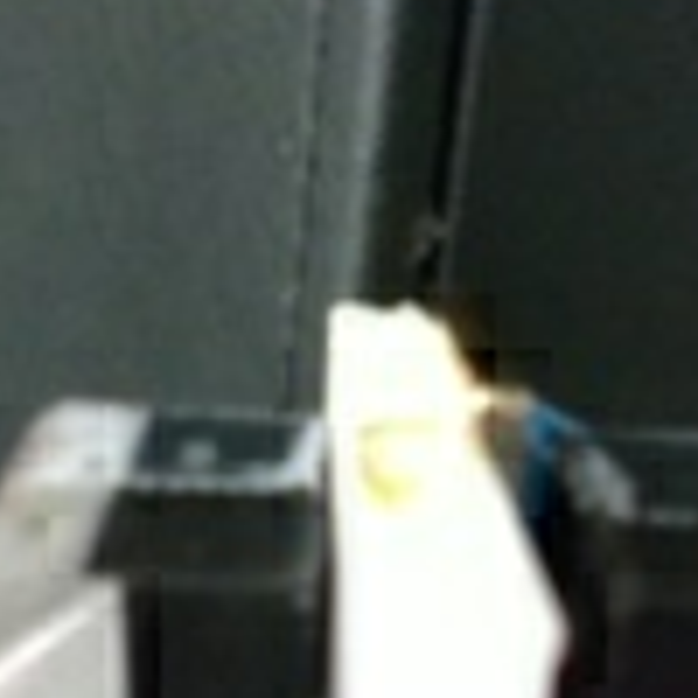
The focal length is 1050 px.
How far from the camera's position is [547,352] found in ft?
0.229

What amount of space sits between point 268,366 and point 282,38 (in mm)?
21

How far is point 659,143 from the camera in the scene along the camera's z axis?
0.225ft

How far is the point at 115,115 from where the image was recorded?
0.093 m

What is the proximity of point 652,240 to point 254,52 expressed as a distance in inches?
1.16

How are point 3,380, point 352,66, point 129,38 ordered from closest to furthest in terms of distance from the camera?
1. point 352,66
2. point 129,38
3. point 3,380

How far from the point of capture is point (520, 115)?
0.209 ft

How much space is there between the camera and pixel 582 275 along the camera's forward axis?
0.227ft

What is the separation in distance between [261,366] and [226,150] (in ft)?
0.051

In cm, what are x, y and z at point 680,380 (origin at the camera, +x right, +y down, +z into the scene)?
(2.4, 0.2, 7.6)

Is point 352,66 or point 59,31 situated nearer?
point 352,66

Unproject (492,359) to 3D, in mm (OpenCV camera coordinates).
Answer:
(9, 1, 68)

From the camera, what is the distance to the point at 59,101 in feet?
0.345

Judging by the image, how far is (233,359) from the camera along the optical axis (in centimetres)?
7.6

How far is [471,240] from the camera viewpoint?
6.5 centimetres

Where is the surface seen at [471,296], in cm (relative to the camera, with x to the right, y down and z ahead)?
(0.8, -0.3, 6.6)

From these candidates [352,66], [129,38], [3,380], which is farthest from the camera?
[3,380]

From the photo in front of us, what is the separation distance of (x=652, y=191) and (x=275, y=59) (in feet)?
0.086

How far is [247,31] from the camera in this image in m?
0.071

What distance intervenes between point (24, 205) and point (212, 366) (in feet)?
0.160

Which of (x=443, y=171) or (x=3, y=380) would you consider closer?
(x=443, y=171)

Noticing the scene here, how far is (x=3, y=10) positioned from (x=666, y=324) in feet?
0.267

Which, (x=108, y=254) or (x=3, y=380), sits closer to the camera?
(x=108, y=254)
